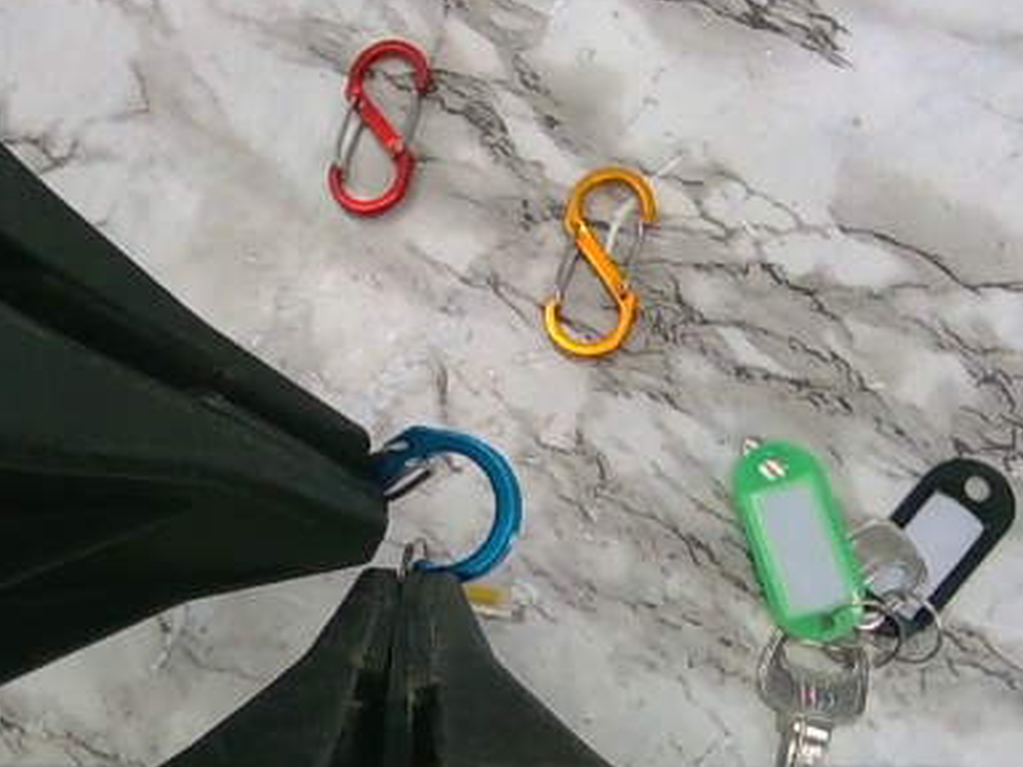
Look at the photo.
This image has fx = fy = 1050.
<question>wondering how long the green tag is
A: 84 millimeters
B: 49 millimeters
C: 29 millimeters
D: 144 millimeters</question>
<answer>B: 49 millimeters</answer>
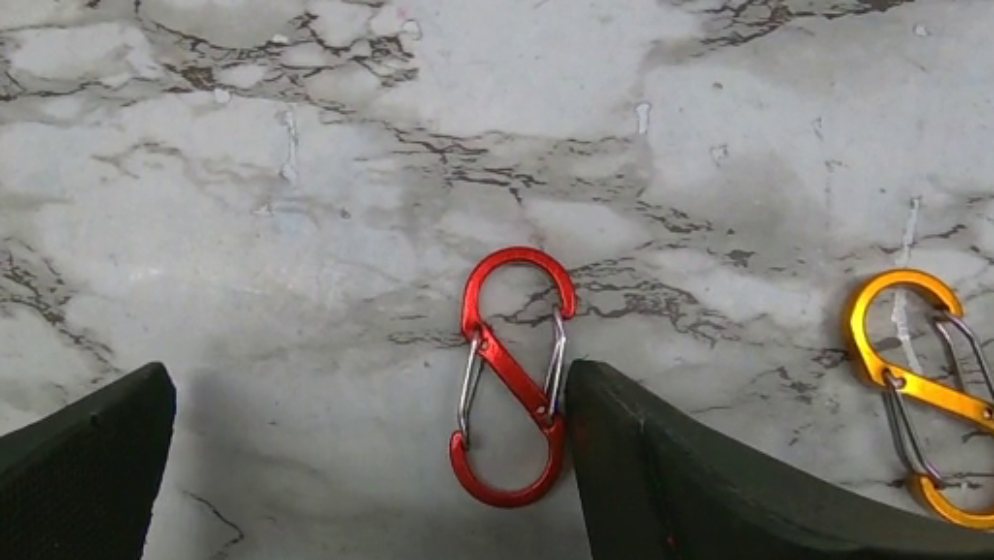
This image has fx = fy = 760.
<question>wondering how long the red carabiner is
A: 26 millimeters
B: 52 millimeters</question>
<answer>B: 52 millimeters</answer>
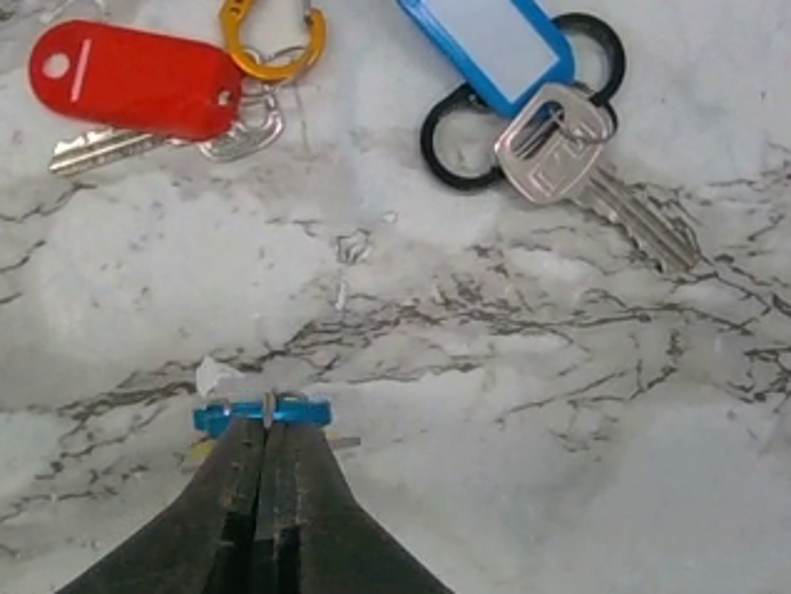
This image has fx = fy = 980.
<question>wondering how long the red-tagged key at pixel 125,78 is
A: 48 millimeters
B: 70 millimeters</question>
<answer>A: 48 millimeters</answer>
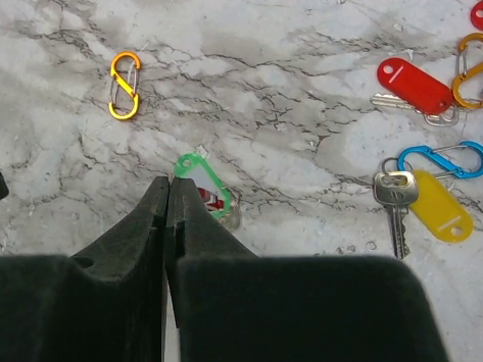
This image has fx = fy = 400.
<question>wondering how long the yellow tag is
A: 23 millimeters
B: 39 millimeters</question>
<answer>B: 39 millimeters</answer>
